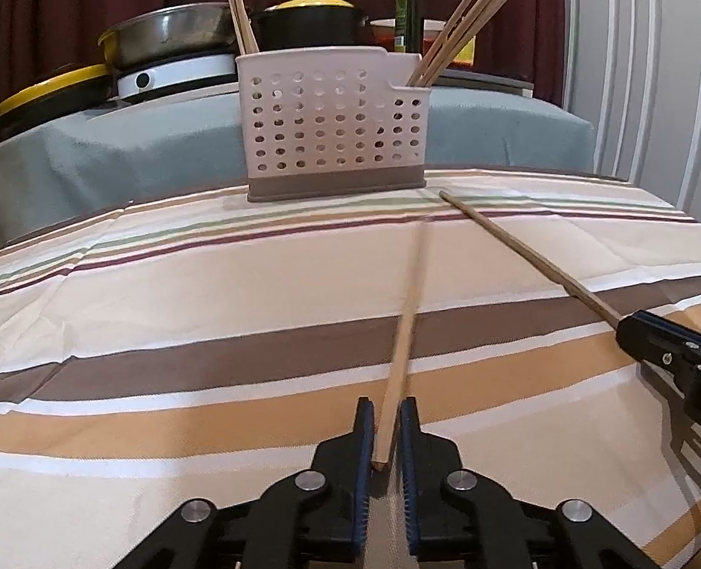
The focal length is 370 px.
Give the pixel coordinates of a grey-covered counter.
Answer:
[88, 142]

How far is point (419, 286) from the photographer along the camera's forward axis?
207 millimetres

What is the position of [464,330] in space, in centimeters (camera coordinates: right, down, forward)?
(5.5, 2.2, 17.1)

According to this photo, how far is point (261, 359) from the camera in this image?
0.526 feet

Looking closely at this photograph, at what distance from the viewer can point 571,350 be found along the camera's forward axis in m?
0.155

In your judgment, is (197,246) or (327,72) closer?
(197,246)

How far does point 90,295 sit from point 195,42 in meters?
0.560

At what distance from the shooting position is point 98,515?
0.090m

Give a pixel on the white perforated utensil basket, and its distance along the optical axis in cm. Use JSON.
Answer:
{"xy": [334, 124], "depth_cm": 32.6}

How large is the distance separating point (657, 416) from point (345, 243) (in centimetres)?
22.0

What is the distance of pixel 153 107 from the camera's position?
1.701ft

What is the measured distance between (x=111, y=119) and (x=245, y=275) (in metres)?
0.525

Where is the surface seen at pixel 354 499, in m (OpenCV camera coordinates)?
(0.000, 0.045, 0.068)

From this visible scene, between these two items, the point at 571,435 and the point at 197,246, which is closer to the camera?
the point at 571,435

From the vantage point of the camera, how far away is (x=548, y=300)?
0.627ft

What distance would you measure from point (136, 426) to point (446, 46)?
0.373m

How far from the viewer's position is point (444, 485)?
0.222ft

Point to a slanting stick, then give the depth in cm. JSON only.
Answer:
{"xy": [531, 258], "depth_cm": 23.4}

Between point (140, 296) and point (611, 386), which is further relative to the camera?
point (140, 296)

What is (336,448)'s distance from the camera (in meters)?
0.088
